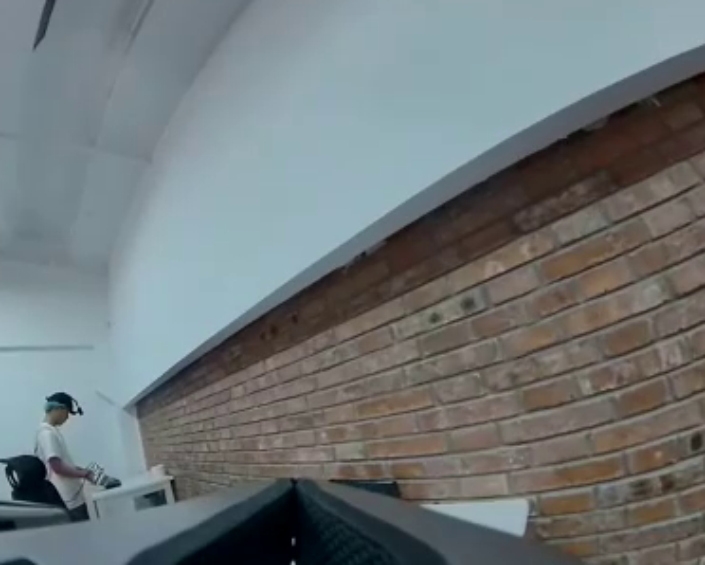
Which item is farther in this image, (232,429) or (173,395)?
(173,395)

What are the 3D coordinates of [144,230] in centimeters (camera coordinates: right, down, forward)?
(-147.0, -44.2, 176.5)

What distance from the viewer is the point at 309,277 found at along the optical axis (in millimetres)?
833

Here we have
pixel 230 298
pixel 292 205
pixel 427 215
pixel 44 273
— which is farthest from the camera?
pixel 44 273

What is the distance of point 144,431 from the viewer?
77.49 inches

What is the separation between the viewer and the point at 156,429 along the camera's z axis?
1.76m

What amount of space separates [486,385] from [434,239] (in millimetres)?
363

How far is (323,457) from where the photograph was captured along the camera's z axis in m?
0.81

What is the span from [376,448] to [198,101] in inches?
77.54

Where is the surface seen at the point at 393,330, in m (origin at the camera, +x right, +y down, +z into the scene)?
(0.109, 0.125, 0.757)

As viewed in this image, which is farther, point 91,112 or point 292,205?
point 91,112

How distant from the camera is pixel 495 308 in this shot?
625mm

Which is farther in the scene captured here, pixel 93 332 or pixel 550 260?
pixel 93 332

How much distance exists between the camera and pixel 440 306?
27.42 inches

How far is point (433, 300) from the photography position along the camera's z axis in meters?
0.71

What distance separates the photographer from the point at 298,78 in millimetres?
905

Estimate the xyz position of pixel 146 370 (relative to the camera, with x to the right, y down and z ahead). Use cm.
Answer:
(-136.0, 55.0, 153.2)

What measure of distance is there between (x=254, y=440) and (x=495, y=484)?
0.91 m

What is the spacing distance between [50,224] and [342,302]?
3069 millimetres

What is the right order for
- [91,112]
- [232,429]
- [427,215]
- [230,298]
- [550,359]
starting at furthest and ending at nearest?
1. [91,112]
2. [232,429]
3. [230,298]
4. [427,215]
5. [550,359]

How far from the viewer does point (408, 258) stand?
2.505 ft

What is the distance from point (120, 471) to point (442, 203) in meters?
3.26

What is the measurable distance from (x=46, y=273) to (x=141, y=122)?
2152 millimetres
